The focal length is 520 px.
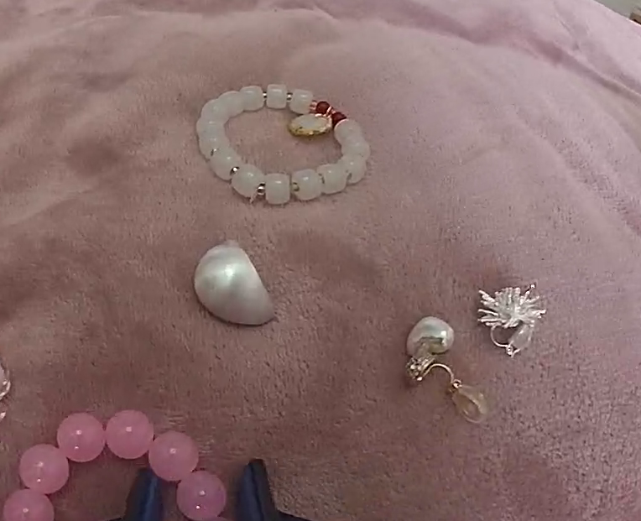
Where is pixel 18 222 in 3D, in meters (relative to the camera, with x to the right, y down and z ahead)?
(-0.095, -0.015, 0.145)

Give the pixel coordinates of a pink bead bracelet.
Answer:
(81, 442)

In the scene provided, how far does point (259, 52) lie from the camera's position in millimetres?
229

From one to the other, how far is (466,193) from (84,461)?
153 millimetres

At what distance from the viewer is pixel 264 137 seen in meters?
0.188

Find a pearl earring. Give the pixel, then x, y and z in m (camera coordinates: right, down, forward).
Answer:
(434, 342), at (0.031, 0.021, 0.137)

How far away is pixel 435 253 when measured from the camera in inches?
6.38

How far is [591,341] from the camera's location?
0.152 meters

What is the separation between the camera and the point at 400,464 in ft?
0.383

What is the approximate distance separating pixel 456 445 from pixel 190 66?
183mm

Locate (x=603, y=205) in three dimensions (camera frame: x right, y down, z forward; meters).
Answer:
(0.132, -0.030, 0.212)

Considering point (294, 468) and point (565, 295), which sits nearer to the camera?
point (294, 468)

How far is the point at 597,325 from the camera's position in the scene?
0.158 meters

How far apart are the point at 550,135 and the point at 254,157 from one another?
0.153m

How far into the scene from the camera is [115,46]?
220 millimetres

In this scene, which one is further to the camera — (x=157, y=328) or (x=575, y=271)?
(x=575, y=271)

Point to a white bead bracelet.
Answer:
(277,145)

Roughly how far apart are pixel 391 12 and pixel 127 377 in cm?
27.2

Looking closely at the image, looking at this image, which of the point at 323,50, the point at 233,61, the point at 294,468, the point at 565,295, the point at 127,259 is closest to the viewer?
the point at 294,468

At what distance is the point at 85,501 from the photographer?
0.097 m
